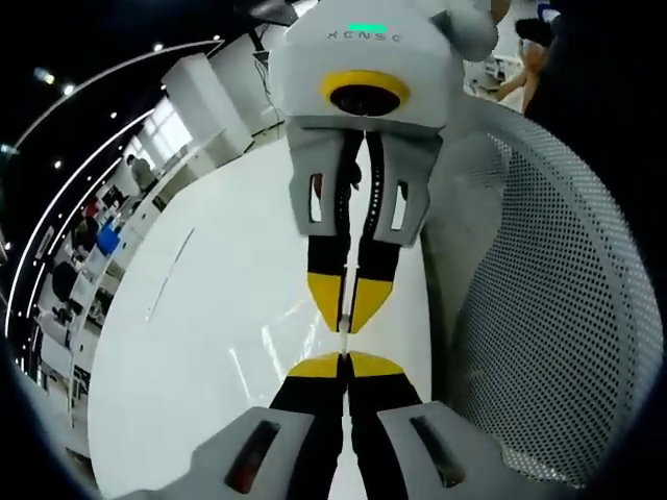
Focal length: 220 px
1. Give the depth of the glossy white table at (208,344) relative to the camera. (in inches) A rough figure will do.
11
2. What depth would a depth sensor at the camera report for pixel (276,166)? (in inches) A rough figure will do.
23
3. depth from camera for pixel (222,135)
(in inches) A rough figure will do.
136
4. How much extra depth does pixel (219,416) have over pixel (406,135)? (in inches) A rough figure will do.
4
5. distance camera pixel (226,128)
(in inches) A rough figure will do.
137
6. depth of pixel (270,209)
(in inches) A rough figure will do.
17
7. Along the viewing direction, how far away is pixel (409,233)? (in inches) A rough figure will do.
5
8. Find the real distance, not the image one, between the glossy white table at (208,344) and pixel (406,135). (in inches) A rough figure will do.
14
